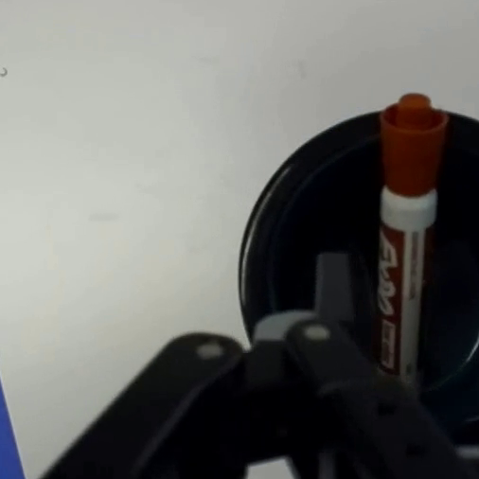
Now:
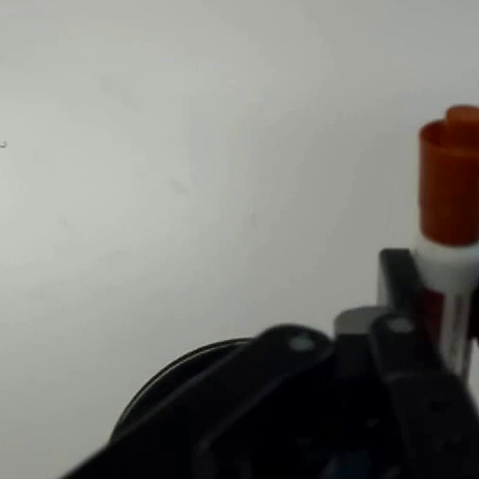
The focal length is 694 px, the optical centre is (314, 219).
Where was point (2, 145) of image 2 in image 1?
[3, 73]
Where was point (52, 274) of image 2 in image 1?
[105, 192]
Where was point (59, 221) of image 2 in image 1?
[92, 134]
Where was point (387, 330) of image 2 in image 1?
on the gripper
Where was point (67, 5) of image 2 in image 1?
out of view
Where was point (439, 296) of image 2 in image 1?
moved
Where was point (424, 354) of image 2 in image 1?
on the gripper
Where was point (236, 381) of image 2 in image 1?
on the gripper
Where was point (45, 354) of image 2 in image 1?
[127, 277]
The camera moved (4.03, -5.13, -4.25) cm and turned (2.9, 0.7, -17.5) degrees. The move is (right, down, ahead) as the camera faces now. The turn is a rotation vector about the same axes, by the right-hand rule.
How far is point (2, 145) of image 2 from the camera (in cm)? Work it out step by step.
Match in image 1: (3, 73)
Lens distortion: small
With the camera's turn undone = (3, 73) rotated by (-2.9, -0.7, 17.5) degrees = (50, 21)
Shift in y = 21 - 145 = -124 px
Pixels from centre = 21 - 219 = -198 px
Depth = (focal length × move down - pixels from centre × move ahead) / shift = (694 × (-5.13) - (-198) × (-4.25)) / (-124) = (-3560.22 - 841.5) / (-124) = -4401.72 / (-124) = 35.5 cm
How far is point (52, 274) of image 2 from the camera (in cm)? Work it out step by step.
Match in image 1: (105, 192)
Lens distortion: small
With the camera's turn undone = (105, 192) rotated by (-2.9, -0.7, 17.5) degrees = (109, 164)
Shift in y = 164 - 274 = -110 px
Pixels from centre = 164 - 219 = -55 px
Depth = (focal length × move down - pixels from centre × move ahead) / shift = (694 × (-5.13) - (-55) × (-4.25)) / (-110) = (-3560.22 - 233.75) / (-110) = -3793.97 / (-110) = 34.5 cm
